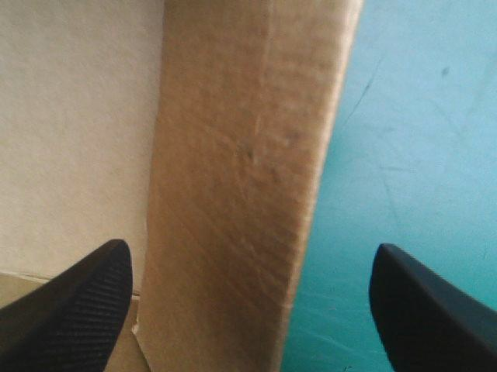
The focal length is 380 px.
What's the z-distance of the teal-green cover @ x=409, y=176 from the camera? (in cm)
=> about 20.2cm
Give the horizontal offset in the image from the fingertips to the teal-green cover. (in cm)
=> right 8.3cm
